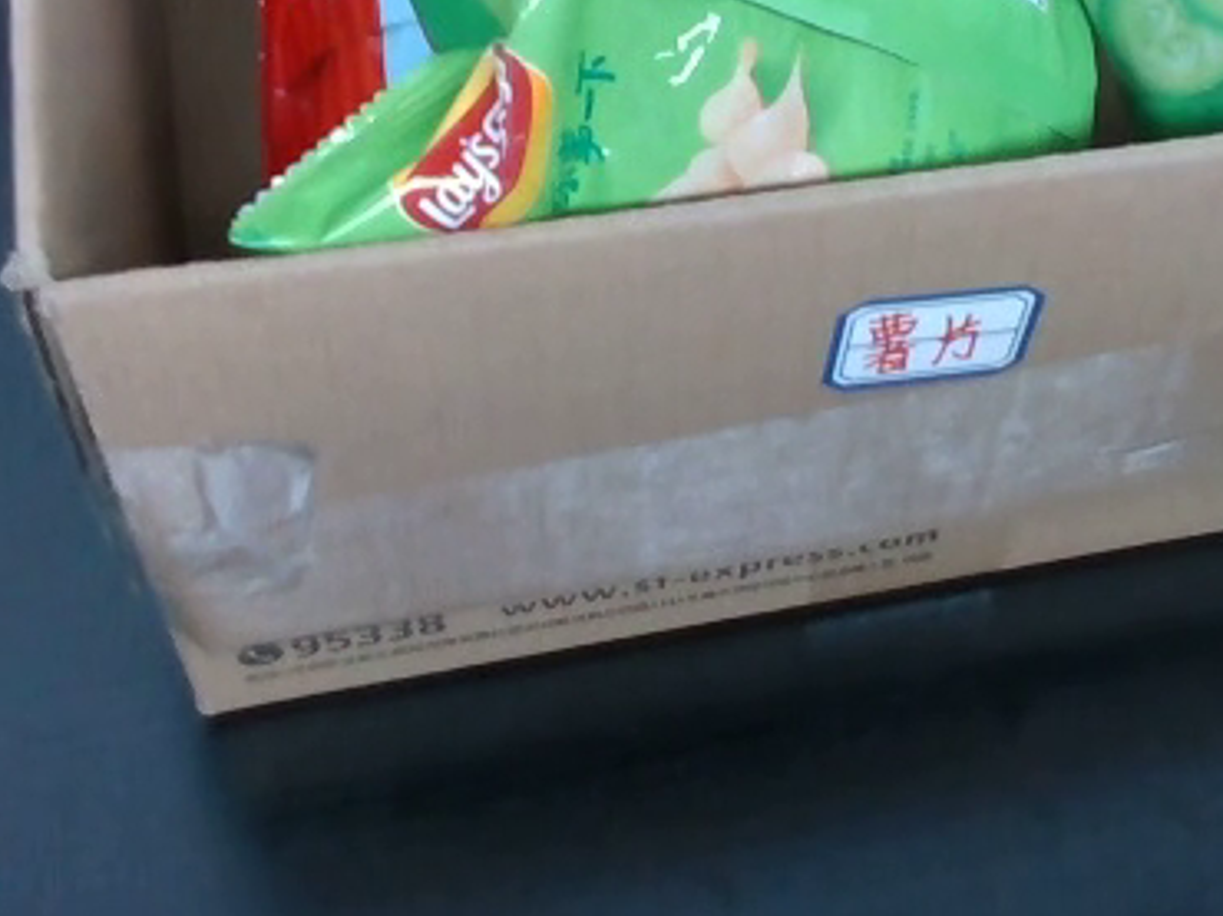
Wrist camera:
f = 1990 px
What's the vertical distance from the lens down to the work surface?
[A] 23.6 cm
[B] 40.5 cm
B

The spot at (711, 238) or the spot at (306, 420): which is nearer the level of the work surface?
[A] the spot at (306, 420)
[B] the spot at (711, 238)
A

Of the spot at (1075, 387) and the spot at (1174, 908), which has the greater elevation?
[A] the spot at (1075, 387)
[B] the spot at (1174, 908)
A

